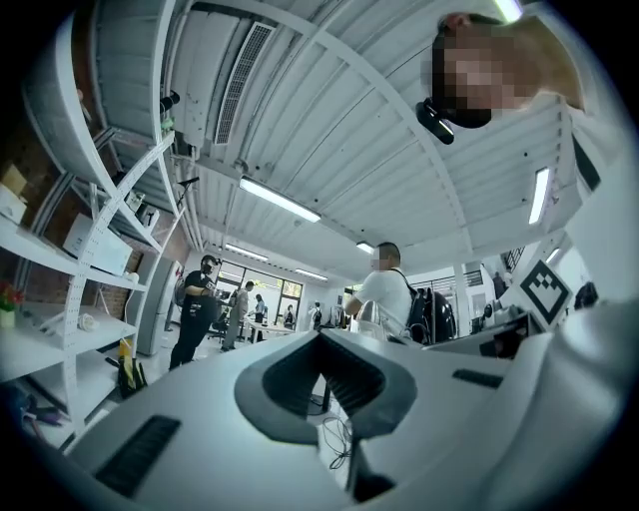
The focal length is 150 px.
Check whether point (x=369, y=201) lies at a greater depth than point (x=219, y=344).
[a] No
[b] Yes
[a] No
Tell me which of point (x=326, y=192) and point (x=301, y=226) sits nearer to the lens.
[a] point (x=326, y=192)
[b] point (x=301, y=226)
[a] point (x=326, y=192)
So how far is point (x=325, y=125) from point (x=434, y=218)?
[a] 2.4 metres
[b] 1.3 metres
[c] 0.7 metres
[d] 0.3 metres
[a] 2.4 metres
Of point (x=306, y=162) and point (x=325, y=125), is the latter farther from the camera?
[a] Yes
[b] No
[b] No
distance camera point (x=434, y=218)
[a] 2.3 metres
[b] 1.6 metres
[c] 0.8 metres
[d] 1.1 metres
[a] 2.3 metres
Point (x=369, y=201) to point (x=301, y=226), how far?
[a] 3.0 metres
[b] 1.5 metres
[b] 1.5 metres
